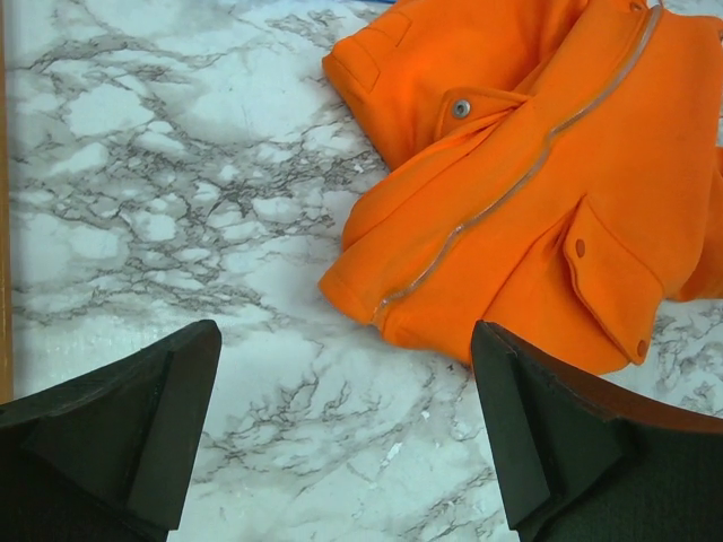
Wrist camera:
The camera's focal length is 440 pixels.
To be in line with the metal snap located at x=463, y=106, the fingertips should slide 8.2 cm to the right.
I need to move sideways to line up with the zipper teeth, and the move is 11.7 cm to the right.
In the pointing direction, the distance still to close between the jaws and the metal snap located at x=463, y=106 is 23.4 cm.
